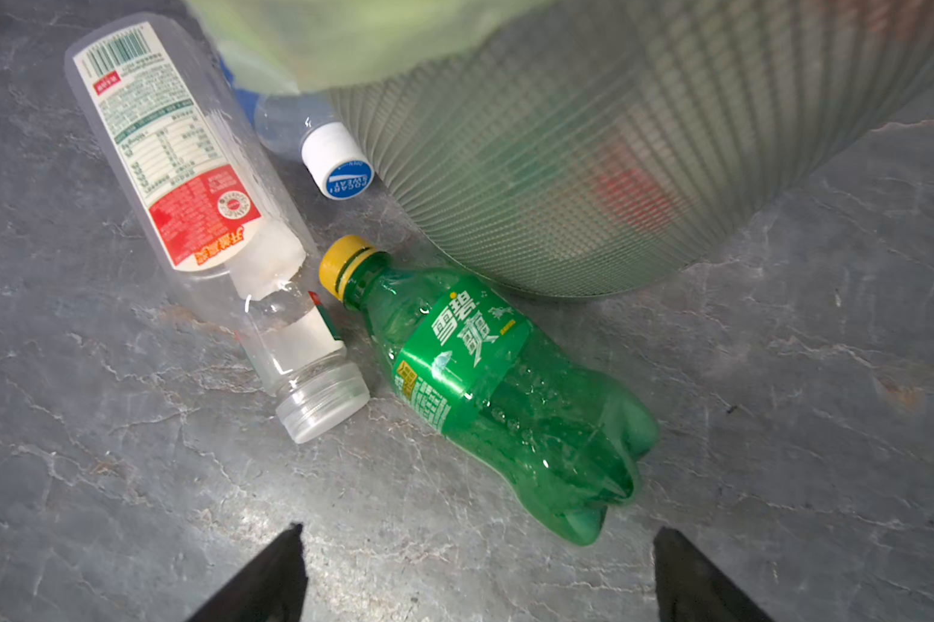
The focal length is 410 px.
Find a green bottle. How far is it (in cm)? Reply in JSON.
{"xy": [494, 381], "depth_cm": 15.5}
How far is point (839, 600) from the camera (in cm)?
17.8
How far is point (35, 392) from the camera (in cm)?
24.1
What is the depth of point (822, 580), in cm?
18.0
